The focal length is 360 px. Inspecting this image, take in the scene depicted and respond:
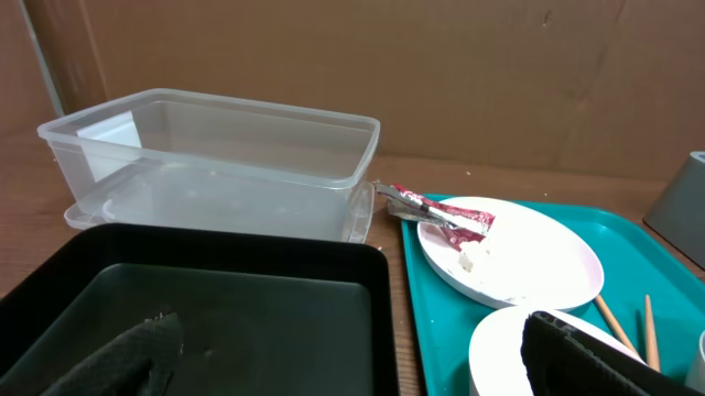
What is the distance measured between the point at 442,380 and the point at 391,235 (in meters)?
0.18

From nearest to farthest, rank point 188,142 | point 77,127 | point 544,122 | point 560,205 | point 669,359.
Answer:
1. point 669,359
2. point 77,127
3. point 560,205
4. point 188,142
5. point 544,122

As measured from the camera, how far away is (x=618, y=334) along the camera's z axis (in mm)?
302

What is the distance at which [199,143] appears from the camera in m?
0.51

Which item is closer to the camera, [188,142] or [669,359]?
[669,359]

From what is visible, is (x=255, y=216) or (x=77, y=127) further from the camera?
(x=77, y=127)

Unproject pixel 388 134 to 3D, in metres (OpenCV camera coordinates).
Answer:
(0.058, -0.108, 0.602)

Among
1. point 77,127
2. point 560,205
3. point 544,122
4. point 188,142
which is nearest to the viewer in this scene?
point 77,127

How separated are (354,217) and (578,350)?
333 mm

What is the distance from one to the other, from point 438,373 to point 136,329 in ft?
0.79

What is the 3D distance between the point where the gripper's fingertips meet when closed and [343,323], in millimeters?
212

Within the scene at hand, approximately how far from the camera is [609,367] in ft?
0.21

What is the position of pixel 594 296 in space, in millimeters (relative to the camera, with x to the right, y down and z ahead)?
(214, 87, 315)

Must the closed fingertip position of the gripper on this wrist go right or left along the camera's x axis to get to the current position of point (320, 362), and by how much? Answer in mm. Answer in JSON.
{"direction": "left", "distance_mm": 24}

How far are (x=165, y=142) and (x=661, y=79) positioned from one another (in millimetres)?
743

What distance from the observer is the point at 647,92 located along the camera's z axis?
0.55 meters

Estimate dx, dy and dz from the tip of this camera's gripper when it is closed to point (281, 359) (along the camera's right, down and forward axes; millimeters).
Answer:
(-52, 85, 168)

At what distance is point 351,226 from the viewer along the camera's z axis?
0.39 m

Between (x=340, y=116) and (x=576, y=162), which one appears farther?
(x=576, y=162)

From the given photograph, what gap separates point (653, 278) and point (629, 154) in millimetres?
308

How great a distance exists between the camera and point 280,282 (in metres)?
0.33

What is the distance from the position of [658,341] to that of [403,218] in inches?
9.86

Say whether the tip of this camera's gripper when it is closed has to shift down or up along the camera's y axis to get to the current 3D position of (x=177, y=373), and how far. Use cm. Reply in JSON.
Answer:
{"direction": "down", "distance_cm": 8.8}

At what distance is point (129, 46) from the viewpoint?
0.55 metres

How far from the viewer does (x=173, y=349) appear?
92 mm

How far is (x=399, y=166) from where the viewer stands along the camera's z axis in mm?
576

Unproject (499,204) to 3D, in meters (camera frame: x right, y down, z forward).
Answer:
(0.181, 0.007, 0.444)
